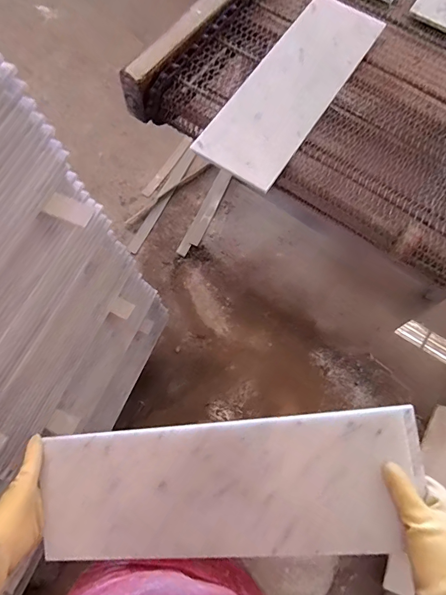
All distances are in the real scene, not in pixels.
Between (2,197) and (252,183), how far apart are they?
0.380 m

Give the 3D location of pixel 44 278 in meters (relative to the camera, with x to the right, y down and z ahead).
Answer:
(-0.287, -0.031, 0.616)

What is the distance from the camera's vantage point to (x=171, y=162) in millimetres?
1675

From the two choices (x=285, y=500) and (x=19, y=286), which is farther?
(x=19, y=286)

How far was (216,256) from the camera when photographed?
150.7 cm

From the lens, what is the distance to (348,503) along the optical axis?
44.0 centimetres

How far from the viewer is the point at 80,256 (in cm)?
67.6

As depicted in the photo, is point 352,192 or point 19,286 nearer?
point 19,286

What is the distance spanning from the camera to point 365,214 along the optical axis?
2.263 feet

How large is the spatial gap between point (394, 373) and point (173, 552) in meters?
1.171

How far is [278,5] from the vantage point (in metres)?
0.846

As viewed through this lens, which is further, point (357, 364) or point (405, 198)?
point (357, 364)

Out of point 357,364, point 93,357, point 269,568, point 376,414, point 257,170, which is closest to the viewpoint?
point 376,414

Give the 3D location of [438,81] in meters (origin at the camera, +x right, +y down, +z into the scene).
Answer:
(0.436, -0.436, 0.791)

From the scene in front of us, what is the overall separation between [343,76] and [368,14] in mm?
189

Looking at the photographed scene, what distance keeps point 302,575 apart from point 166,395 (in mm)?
684

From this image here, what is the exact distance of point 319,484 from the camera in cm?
44.7

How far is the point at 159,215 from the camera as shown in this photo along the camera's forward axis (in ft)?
5.152

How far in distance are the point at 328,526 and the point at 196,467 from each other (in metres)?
0.167

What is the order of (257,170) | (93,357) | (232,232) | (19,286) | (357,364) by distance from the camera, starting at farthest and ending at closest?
(232,232) > (357,364) > (93,357) > (257,170) > (19,286)

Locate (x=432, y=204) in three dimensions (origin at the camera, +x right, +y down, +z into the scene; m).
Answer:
(0.363, -0.162, 0.676)

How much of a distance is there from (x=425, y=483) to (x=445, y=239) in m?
0.409

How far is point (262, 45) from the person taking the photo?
0.821 m
